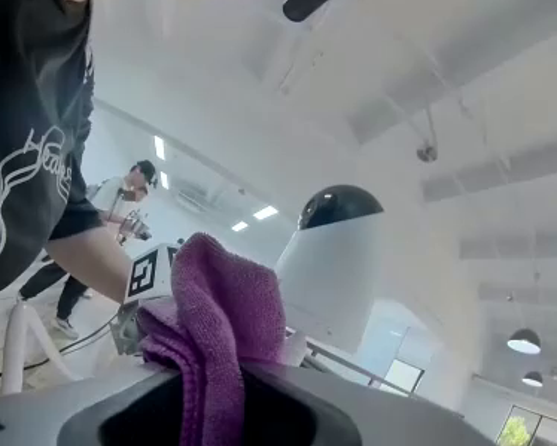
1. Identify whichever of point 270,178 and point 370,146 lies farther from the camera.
point 370,146
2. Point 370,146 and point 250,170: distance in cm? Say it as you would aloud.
one hundred eighty centimetres
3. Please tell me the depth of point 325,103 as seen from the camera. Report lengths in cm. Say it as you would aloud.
two hundred eighty-five centimetres
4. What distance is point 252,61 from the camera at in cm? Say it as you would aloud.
two hundred fifty-one centimetres
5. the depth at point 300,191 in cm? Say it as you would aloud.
two hundred ninety-two centimetres
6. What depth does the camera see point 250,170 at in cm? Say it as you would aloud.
two hundred sixty-seven centimetres
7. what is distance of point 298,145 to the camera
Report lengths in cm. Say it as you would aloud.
two hundred ninety-two centimetres
